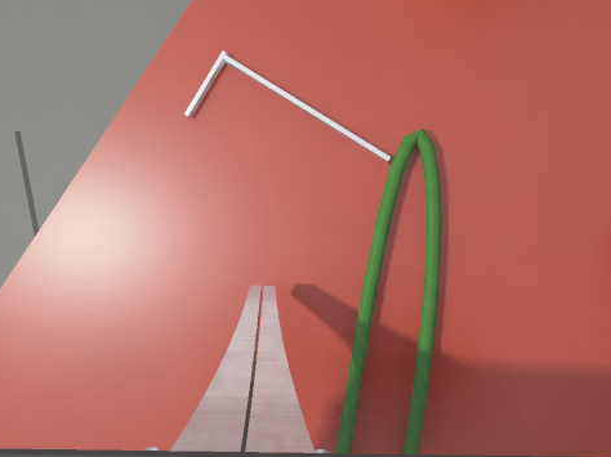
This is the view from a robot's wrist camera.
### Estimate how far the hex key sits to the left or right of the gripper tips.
Right 8 millimetres.

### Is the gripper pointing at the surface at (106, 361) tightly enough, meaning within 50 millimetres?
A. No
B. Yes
A

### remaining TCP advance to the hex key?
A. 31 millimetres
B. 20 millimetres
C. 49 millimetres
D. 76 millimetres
C

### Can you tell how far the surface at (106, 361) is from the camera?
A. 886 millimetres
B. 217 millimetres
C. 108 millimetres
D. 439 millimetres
B

